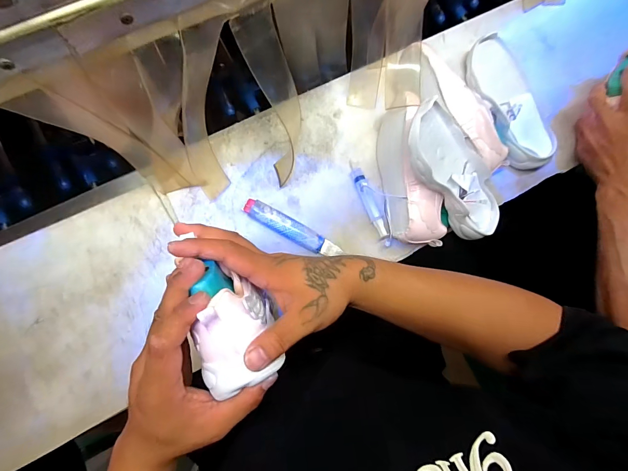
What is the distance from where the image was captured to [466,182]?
45.2cm

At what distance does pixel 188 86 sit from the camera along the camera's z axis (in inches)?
13.95

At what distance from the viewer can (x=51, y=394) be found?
433mm

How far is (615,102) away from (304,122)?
1.423 ft

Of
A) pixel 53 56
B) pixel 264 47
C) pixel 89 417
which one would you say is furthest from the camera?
pixel 89 417

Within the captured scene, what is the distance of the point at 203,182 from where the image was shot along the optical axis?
47.3 centimetres

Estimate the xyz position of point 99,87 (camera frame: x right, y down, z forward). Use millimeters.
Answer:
(-208, -144, 322)

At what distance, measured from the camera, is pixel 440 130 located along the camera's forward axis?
1.386ft

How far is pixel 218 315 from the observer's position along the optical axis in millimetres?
260

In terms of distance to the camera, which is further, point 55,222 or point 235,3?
point 55,222

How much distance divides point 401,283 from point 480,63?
0.41 meters

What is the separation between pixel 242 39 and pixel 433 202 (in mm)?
300

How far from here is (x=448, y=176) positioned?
43.7cm

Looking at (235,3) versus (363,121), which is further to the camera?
(363,121)

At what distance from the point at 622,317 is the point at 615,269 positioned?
61 mm

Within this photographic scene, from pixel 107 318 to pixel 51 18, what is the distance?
350 mm

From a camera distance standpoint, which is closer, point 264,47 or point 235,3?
point 235,3

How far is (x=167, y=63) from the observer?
12.70 inches

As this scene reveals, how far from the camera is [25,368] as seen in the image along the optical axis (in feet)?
1.44

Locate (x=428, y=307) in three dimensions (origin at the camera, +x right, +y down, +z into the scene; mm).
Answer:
(113, 71, 325)

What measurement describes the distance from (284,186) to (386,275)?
0.768 feet

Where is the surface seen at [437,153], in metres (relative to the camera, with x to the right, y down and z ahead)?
(0.159, -0.106, 0.425)

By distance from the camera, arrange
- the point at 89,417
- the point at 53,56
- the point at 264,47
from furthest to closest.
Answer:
the point at 89,417, the point at 264,47, the point at 53,56
